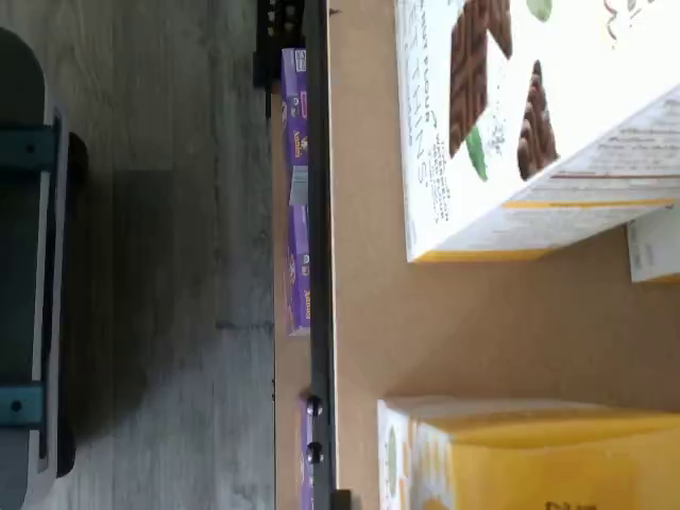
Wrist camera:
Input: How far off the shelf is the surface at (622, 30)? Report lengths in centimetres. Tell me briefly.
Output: Its height is 15.5 cm.
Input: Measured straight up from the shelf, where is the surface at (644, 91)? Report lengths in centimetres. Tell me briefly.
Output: It's 15.7 cm up.
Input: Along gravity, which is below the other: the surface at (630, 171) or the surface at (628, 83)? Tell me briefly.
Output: The surface at (630, 171) is lower.
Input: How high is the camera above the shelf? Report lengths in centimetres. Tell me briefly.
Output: The camera is at 24.4 cm.
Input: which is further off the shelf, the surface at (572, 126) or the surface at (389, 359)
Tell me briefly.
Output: The surface at (572, 126) is higher.
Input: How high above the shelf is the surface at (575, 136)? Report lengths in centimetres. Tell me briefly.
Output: It's 13.6 cm up.
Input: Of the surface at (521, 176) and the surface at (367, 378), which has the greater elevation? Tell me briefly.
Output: The surface at (521, 176) is higher.
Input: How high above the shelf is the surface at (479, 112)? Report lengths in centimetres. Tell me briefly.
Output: It's 9.4 cm up.
